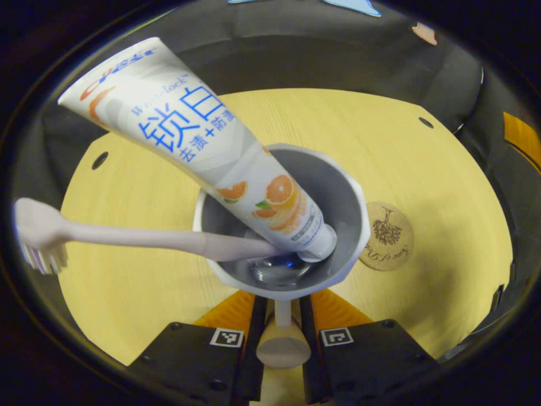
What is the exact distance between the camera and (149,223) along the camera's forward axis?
171mm

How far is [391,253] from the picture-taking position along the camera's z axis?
0.488 feet

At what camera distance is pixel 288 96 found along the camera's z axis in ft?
0.962

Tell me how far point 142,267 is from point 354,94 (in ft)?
1.712

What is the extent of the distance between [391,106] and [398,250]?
394mm

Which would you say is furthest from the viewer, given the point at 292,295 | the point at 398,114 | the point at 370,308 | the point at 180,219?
the point at 398,114

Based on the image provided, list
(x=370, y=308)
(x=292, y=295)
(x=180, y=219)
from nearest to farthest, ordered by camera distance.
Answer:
(x=292, y=295) → (x=370, y=308) → (x=180, y=219)

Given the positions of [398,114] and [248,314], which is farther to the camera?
[398,114]

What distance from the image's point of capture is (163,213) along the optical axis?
0.176 m

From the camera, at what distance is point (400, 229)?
6.32 inches

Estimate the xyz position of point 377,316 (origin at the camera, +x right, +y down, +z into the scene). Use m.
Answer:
(0.104, 0.127, 0.119)

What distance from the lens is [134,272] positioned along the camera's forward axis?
0.142 m

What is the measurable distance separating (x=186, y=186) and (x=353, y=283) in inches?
8.28

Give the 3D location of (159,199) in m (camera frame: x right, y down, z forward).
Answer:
(-0.132, -0.005, 0.185)

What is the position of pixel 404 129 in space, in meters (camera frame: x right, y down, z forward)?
(0.260, -0.168, 0.253)

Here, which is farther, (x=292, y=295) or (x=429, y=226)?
(x=429, y=226)

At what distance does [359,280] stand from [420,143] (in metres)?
0.309

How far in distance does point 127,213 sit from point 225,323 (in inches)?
7.81

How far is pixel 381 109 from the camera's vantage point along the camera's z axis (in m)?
0.285

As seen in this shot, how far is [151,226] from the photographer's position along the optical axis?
0.169m

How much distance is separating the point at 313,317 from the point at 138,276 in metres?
0.180

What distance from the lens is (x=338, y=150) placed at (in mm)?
216
